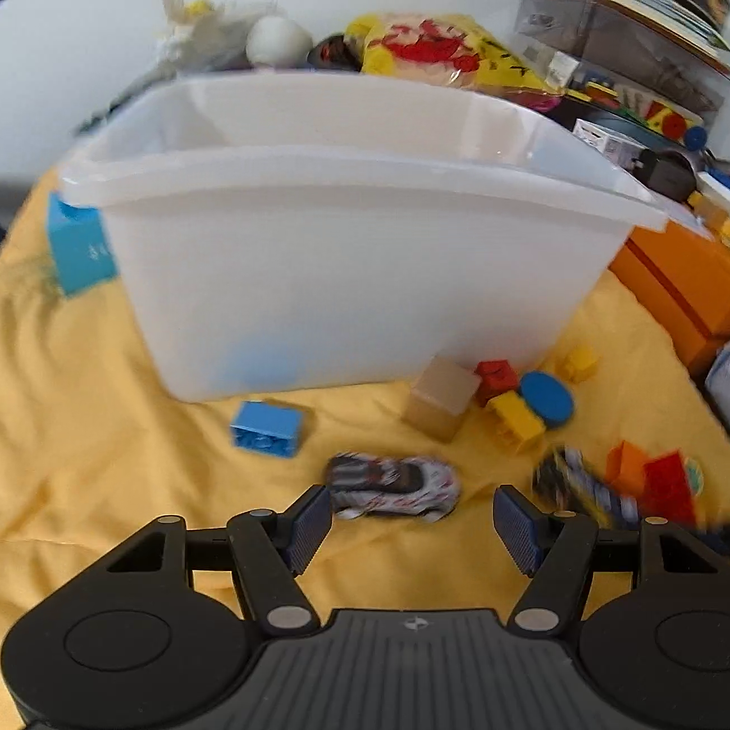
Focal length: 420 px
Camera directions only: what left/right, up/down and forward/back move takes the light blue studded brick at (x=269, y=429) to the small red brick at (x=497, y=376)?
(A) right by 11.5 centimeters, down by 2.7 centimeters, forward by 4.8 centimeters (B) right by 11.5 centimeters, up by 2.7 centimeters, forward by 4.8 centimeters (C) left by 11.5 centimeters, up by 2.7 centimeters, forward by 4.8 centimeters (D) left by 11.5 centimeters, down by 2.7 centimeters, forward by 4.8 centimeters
(B)
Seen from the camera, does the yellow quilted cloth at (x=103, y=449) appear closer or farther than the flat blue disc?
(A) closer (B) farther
(A)
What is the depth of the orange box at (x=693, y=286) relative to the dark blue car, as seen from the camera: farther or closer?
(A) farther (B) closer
(A)
